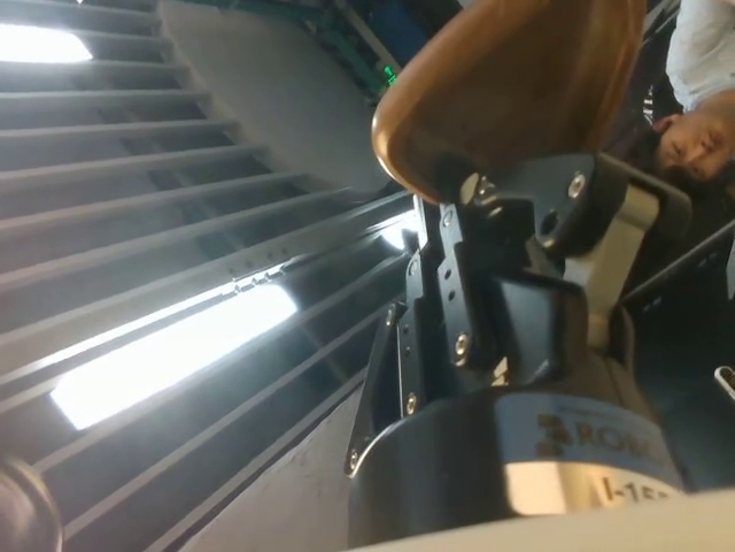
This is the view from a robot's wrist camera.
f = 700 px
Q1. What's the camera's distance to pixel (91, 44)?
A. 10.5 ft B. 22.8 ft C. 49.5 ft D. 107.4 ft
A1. A

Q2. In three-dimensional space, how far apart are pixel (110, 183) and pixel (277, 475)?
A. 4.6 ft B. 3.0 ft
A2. A

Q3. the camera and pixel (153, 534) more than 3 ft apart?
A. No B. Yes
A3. B

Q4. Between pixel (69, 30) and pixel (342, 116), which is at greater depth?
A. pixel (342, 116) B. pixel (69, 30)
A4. A

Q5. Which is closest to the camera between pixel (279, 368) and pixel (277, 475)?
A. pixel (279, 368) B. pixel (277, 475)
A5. B

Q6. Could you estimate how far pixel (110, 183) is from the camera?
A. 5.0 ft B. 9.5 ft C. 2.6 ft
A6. B

